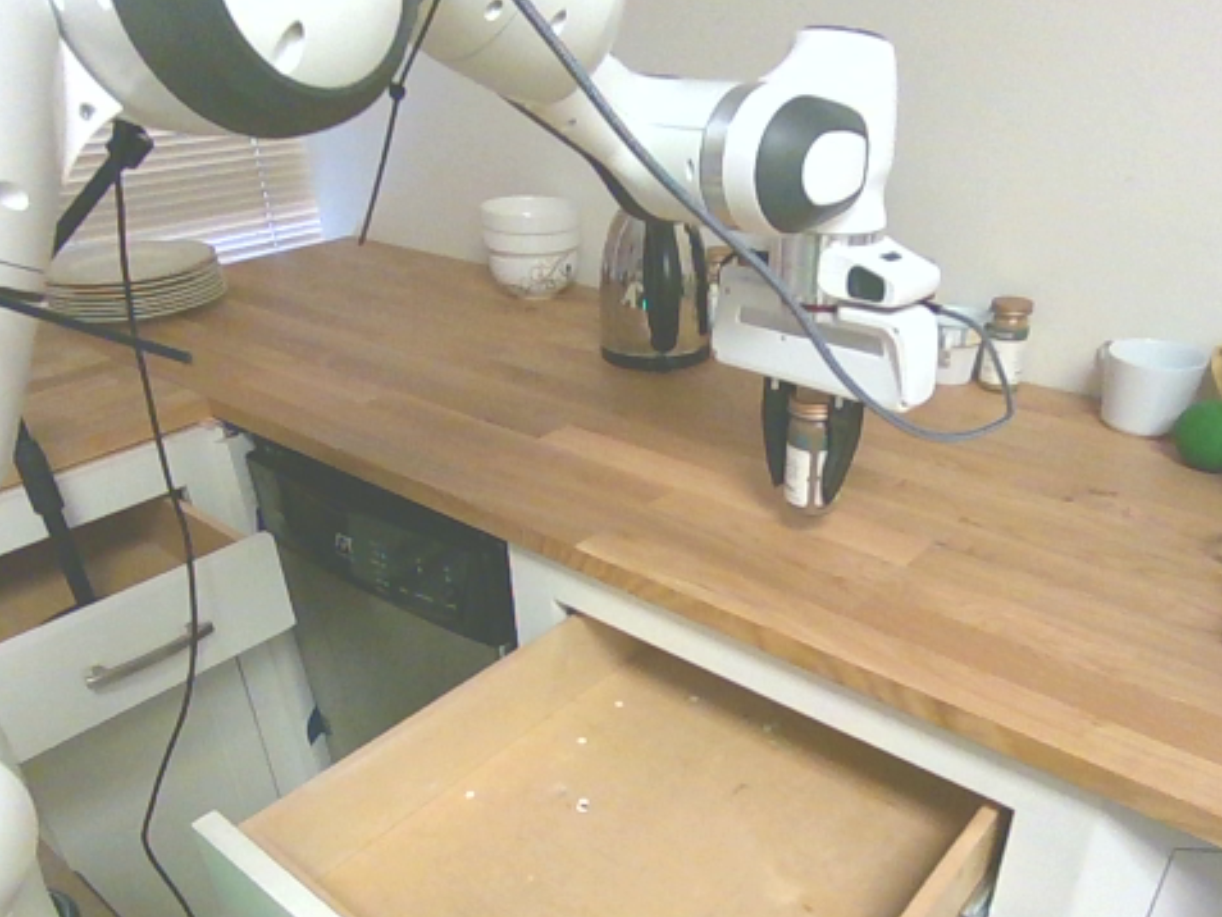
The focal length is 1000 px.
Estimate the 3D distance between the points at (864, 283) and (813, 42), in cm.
16.1
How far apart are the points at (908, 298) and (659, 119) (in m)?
0.214
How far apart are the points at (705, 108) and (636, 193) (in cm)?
7.9
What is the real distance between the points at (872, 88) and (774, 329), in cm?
19.0
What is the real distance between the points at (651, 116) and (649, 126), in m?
0.007
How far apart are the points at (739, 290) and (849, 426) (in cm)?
14.5
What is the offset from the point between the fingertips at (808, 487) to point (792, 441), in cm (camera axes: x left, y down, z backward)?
1.4, -3.9, 0.6
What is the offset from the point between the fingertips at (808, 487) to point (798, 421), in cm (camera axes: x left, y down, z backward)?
1.1, -5.6, 1.1
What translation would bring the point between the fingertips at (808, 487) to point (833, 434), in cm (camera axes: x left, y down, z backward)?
-1.2, -3.8, 5.3
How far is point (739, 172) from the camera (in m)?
0.641
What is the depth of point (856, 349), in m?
0.764
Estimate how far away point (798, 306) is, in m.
0.771
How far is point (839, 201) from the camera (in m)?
0.667
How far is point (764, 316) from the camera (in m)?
0.817
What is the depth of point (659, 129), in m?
0.676
